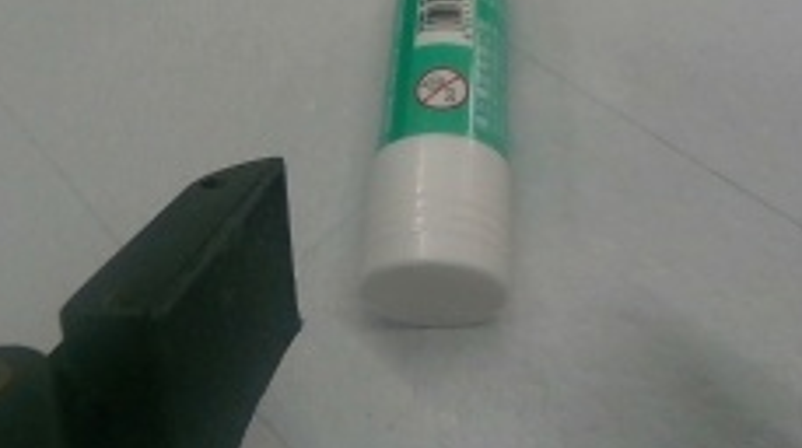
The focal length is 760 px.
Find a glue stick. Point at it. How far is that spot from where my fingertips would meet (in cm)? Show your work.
Where the fingertips would meet: at (556, 204), depth ≈ 11.2 cm
Glue stick: at (439, 187), depth ≈ 12.9 cm
Ahead = object depth − fingertip depth = 12.9 − 11.2 = 1.7 cm
Right of the fingertips ≈ -1.8 cm
Down from the fingertips ≈ -0.2 cm
Straight-line distance = √(ahead² + right² + down²) = √(1.7² + (-1.8)² + (-0.2)²) = 2.5 cm
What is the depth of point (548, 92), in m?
0.169
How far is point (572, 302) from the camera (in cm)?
14.0
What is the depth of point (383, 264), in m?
0.123
